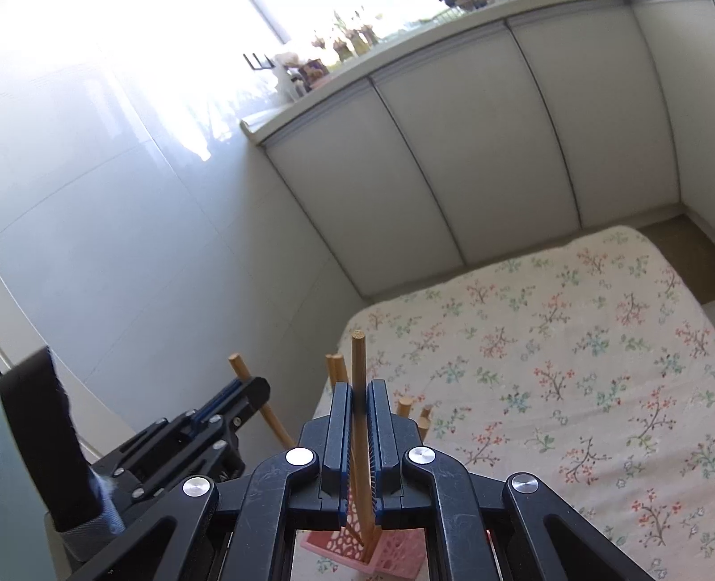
[INFO] depth to the spot at pixel column 275, row 368: 76 centimeters.
[INFO] the pink holder at column 398, row 552 camera depth: 22 centimeters.
[INFO] dist the pink holder at column 398, row 552 to the spot at pixel column 338, row 306: 86 centimeters.
[INFO] measured depth of the spot at pixel column 105, row 359: 42 centimeters.
[INFO] distance from camera to the spot at pixel column 347, row 66: 115 centimeters.
[INFO] distance camera to the spot at pixel column 338, row 306: 105 centimeters.
